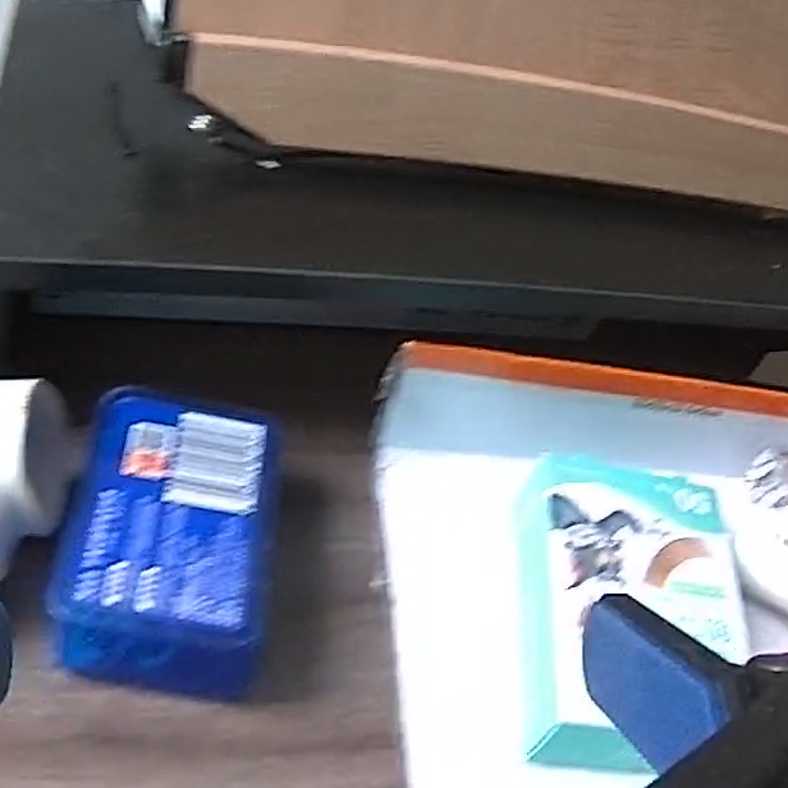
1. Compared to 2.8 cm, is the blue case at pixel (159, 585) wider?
Yes.
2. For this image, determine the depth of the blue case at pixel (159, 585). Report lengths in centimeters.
25.5 cm.
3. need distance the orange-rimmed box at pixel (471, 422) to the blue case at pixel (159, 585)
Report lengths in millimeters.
136 mm.
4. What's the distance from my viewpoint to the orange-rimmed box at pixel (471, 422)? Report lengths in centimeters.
33.7 cm.
